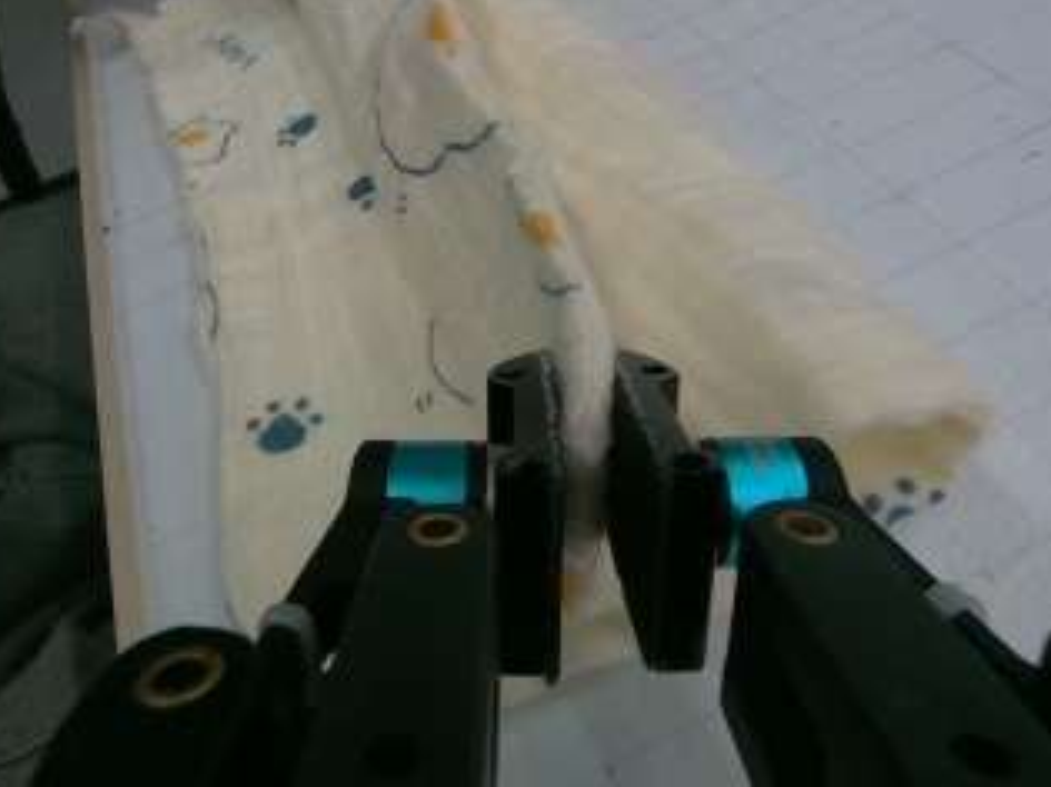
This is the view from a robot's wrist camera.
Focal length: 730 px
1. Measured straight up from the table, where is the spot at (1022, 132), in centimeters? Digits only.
0.0
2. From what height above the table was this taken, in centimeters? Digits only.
13.2
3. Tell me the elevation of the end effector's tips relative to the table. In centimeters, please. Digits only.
3.6
